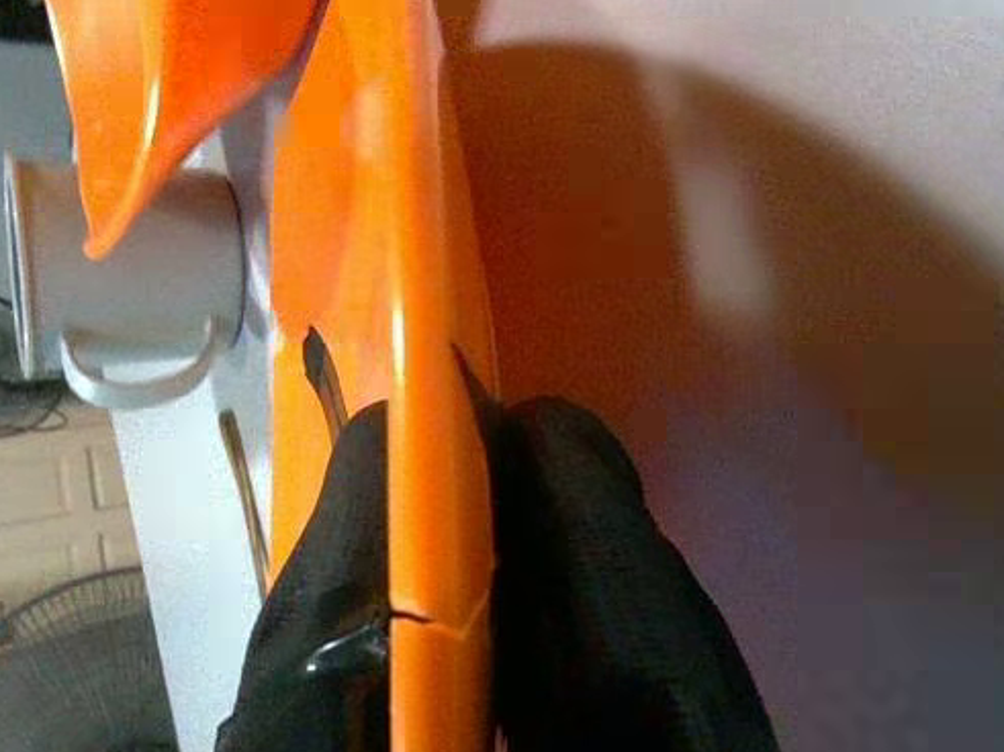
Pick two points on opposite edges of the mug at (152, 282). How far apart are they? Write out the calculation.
Real size ≈ 8.2 cm
Opposite edges: (11, 282), (244, 282)
Size in pixels = 244 - 11 = 233 px
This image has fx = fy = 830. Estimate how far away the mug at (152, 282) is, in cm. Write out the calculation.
Depth = focal length · real size / size in pixels = 830 · 8.2 / 233 = 29.2 cm
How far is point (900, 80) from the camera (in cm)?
8.0
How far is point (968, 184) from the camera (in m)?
0.08
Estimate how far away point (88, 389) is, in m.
0.29
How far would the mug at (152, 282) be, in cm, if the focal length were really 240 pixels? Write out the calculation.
Depth = focal length · real size / size in pixels = 240 · 8.2 / 233 = 8.4 cm
